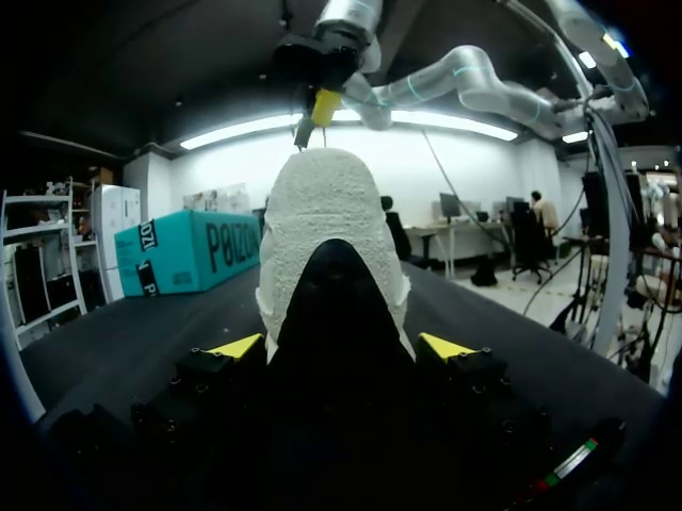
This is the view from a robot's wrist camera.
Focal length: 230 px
Which one is more in the foreground, the surface at x=221, y=125 or the surface at x=467, y=149? The surface at x=221, y=125
distance from camera to the surface at x=189, y=204 (feet)? Spell it out. Ten feet
How far does the camera sit from the surface at x=531, y=265 (feet)? Spell it out. Seven feet
